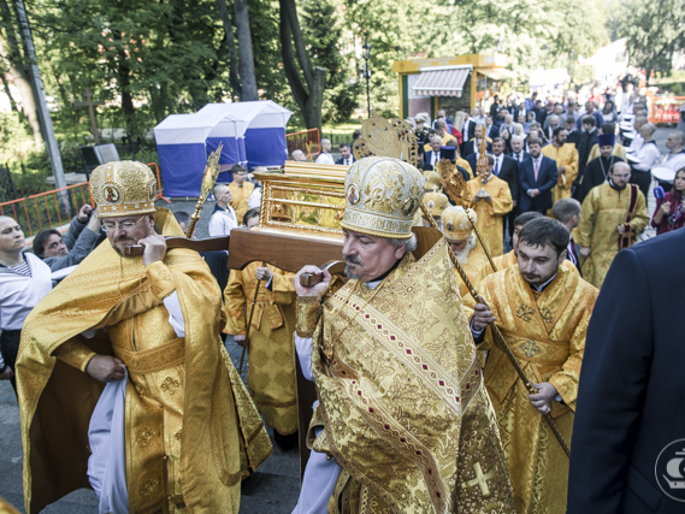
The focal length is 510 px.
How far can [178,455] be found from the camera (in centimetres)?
326

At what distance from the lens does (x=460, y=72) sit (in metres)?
25.7

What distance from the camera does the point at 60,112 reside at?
25.7m

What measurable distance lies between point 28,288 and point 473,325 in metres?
3.51

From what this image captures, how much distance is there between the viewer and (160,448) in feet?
10.9

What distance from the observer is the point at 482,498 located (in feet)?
7.56

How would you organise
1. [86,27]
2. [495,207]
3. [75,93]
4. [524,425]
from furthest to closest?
[75,93]
[86,27]
[495,207]
[524,425]

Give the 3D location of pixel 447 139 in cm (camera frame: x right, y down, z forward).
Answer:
(266, -299, 1300)

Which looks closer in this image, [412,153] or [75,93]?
[412,153]

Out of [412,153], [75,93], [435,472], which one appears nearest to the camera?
[435,472]

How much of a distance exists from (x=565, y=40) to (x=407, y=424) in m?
55.0

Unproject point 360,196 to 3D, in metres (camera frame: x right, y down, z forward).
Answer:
(0.08, -0.28, 2.35)

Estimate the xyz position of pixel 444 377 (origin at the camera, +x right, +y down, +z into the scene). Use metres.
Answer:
(0.44, 0.51, 2.18)

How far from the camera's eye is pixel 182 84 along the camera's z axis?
23824 millimetres

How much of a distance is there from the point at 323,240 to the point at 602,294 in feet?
5.54

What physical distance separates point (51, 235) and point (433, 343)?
14.7 ft

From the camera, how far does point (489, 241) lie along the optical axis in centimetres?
789

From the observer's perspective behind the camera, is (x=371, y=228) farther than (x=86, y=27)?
No

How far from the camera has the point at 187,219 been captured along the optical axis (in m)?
5.99

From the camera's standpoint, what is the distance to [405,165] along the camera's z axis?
240 centimetres

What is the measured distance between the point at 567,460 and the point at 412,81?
2587cm

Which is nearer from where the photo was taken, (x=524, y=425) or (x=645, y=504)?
(x=645, y=504)

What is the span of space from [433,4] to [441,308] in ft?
142
